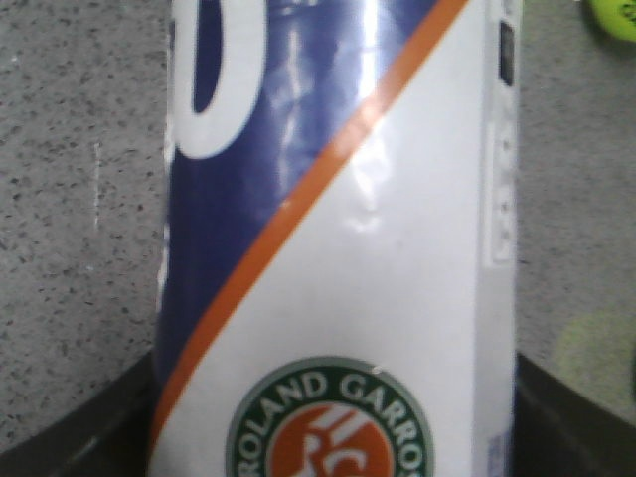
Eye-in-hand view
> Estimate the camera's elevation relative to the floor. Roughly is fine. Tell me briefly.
The camera is at 19 centimeters.
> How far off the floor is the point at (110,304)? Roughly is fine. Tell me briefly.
Its height is 0 centimeters.
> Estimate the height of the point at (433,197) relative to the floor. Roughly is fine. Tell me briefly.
Its height is 14 centimeters.
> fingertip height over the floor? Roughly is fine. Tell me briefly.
The tips are 8 centimeters up.
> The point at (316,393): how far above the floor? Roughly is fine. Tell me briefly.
It's 13 centimeters up.
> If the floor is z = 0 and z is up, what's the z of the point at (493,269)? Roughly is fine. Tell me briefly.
Its height is 14 centimeters.
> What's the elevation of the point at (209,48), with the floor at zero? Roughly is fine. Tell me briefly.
It's 12 centimeters up.
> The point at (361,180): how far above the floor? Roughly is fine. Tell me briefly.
It's 14 centimeters up.
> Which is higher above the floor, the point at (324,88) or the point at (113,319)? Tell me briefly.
The point at (324,88) is higher.
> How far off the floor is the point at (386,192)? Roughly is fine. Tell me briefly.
It's 14 centimeters up.
